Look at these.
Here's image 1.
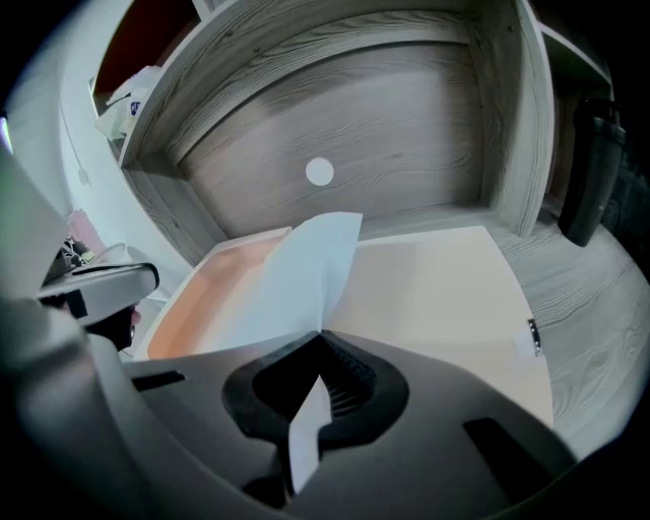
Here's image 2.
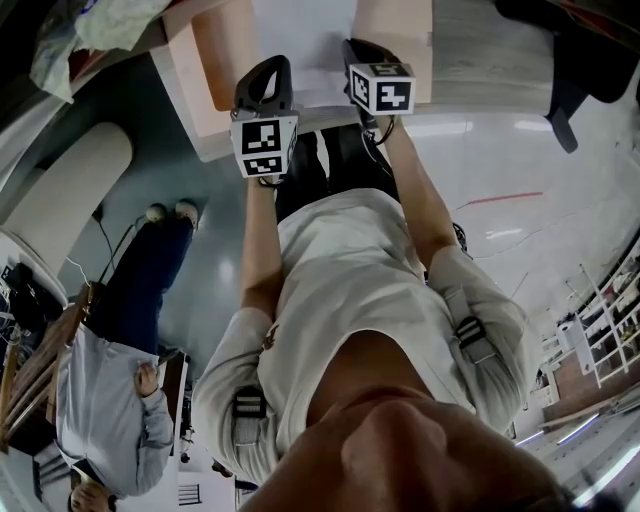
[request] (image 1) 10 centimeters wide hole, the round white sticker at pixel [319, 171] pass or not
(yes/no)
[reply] yes
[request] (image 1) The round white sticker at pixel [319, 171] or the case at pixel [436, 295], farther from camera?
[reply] round white sticker
